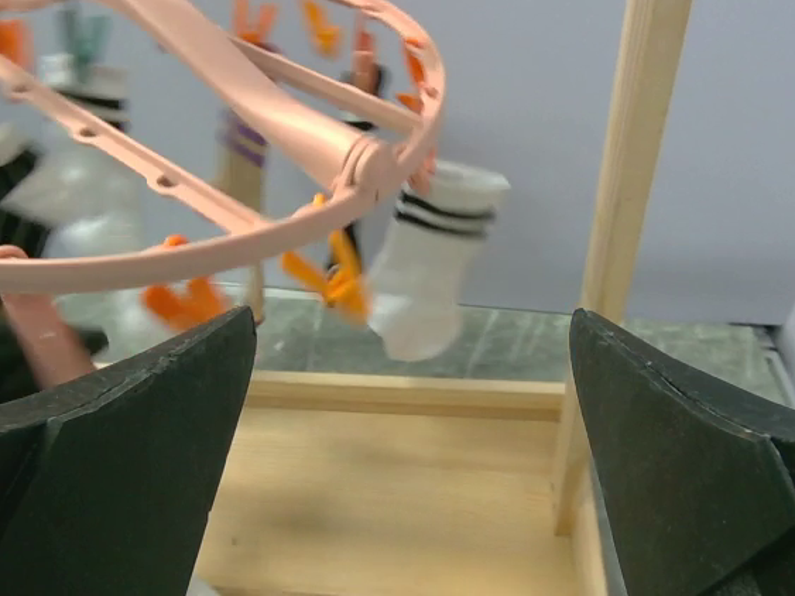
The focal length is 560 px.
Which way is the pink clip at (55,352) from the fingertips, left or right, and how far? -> About 18 centimetres left, I think.
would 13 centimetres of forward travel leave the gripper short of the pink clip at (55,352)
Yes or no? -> No
